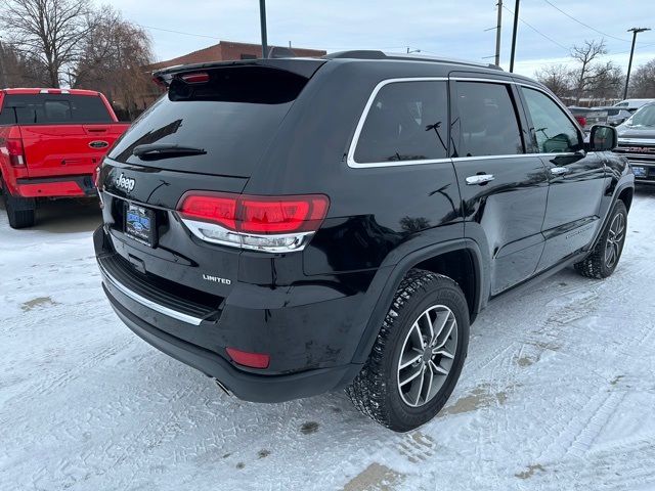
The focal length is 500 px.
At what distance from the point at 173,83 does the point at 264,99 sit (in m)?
0.73

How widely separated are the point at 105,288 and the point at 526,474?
2411 mm

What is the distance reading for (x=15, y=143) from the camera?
5.93 meters

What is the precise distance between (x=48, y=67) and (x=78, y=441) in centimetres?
3420

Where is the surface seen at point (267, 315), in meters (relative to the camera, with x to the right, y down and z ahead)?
(-0.23, 0.27, 1.93)

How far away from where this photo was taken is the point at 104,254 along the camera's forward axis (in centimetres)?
295

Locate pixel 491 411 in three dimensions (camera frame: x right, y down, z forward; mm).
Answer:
(903, 914, 2738)

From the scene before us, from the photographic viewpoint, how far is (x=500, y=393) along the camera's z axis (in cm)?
291

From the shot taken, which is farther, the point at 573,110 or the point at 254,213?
the point at 573,110

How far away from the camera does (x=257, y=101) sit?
7.47 ft

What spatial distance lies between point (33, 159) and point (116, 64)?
98.8ft

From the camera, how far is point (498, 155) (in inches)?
118

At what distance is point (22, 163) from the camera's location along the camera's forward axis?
598 centimetres

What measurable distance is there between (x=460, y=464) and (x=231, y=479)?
1060 millimetres

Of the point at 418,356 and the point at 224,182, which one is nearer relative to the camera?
the point at 224,182

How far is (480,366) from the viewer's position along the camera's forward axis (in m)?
3.21

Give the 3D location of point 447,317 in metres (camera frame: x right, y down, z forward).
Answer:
(0.63, 0.38, 2.63)

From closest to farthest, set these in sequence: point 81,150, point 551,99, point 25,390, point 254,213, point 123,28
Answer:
point 254,213, point 25,390, point 551,99, point 81,150, point 123,28

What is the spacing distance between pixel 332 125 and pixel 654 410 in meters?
2.35

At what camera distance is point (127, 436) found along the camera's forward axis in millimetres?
2539

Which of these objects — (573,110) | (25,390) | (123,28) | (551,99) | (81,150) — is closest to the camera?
(25,390)

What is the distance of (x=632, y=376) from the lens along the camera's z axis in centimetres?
306

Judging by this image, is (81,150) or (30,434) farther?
(81,150)
